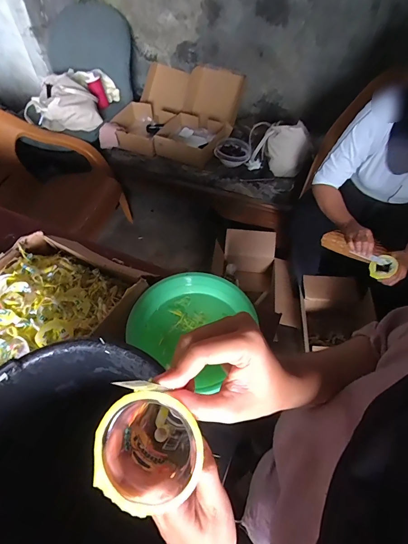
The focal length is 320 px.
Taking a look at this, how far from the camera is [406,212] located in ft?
4.071

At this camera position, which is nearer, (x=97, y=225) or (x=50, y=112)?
(x=50, y=112)

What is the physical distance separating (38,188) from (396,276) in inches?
58.34

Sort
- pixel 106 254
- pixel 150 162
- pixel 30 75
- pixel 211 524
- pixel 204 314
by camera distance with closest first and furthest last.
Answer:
pixel 211 524
pixel 204 314
pixel 106 254
pixel 150 162
pixel 30 75

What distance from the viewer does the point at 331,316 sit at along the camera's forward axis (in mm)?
1335

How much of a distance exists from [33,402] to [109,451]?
242 mm

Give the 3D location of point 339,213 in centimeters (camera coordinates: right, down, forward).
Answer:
(46.5, -20.0, 108.7)

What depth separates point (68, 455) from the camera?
0.399 meters

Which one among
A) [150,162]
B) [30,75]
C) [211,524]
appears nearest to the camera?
[211,524]

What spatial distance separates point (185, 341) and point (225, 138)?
1.444m

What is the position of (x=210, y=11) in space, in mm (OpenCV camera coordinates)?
(27, -1159, 1401)

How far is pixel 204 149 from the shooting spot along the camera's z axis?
56.15 inches

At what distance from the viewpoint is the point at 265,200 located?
4.583ft

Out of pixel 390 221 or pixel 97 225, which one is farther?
pixel 97 225

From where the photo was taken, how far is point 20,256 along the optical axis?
62.0 cm

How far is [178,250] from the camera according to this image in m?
1.617

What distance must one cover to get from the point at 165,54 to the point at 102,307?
1630 mm

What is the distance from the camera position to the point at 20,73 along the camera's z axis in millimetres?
1957

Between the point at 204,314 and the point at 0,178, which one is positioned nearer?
the point at 204,314

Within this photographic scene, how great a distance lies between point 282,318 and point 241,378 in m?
1.100

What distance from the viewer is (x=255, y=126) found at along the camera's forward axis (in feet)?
5.091

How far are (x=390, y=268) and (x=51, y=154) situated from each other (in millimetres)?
1515

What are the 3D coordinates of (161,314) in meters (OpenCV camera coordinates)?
(-0.085, 0.086, 0.631)
